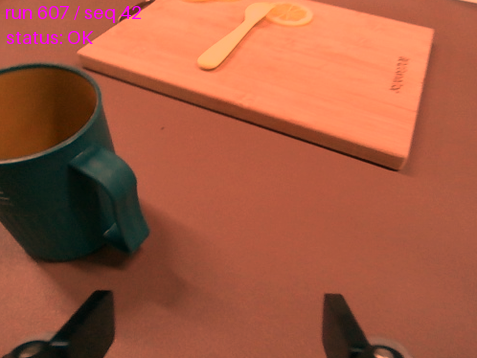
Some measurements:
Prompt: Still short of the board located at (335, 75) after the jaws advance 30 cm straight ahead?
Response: No

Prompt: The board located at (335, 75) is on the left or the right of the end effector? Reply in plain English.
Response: I'm going with right.

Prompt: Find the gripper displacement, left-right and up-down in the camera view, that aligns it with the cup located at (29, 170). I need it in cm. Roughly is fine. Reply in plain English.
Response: Shift 9 cm left and 6 cm up.

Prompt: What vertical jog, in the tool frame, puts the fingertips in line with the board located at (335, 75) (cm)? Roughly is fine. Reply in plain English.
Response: Approximately 14 cm up.

